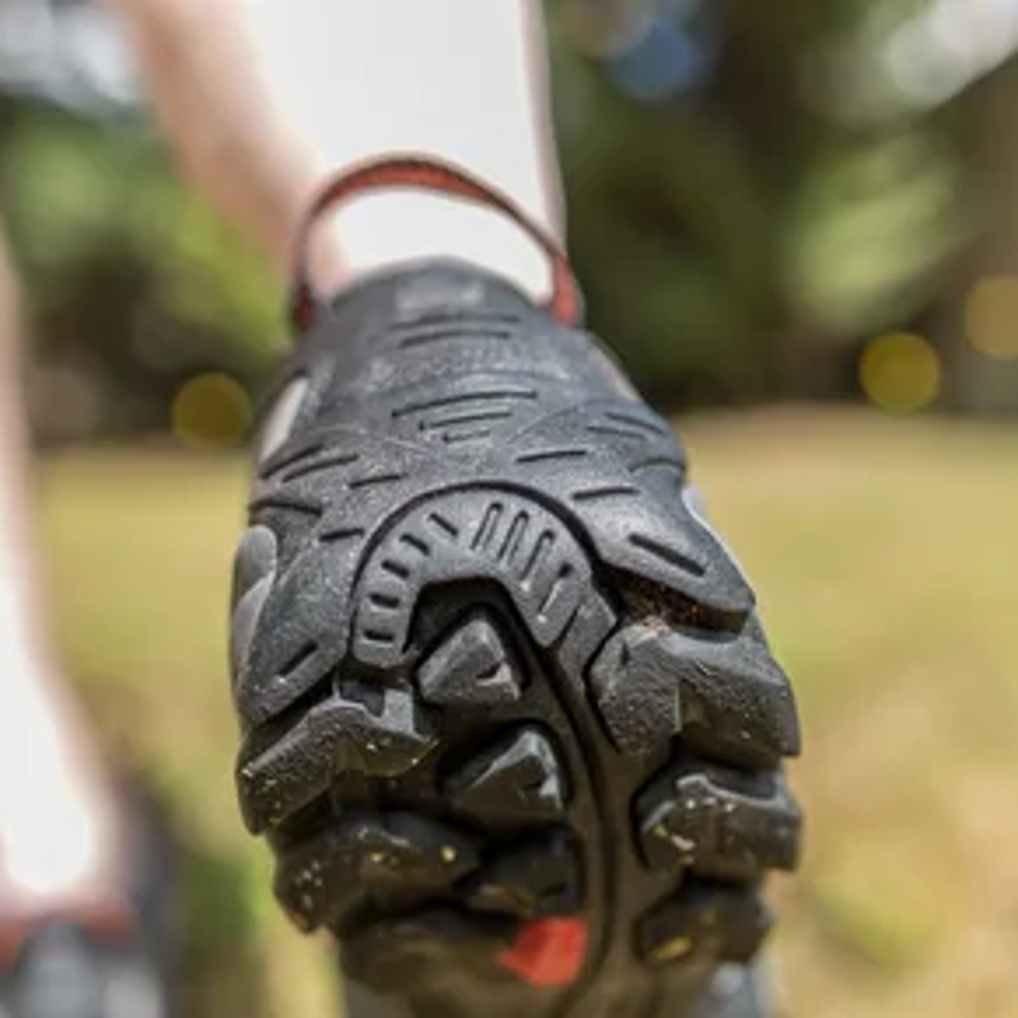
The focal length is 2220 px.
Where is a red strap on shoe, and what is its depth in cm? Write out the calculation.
Pixel: (439, 187)
Opposite edges: (309, 208), (557, 239)
Apparent size = √((557 - 309)² + (239 - 208)²) = 250 px
True size ≈ 5.5 cm
Depth = focal length × true size / apparent size = 2220 × 5.5 / 250 = 48.8 cm
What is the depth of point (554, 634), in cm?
38.9
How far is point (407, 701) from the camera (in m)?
0.391
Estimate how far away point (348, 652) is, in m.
0.387
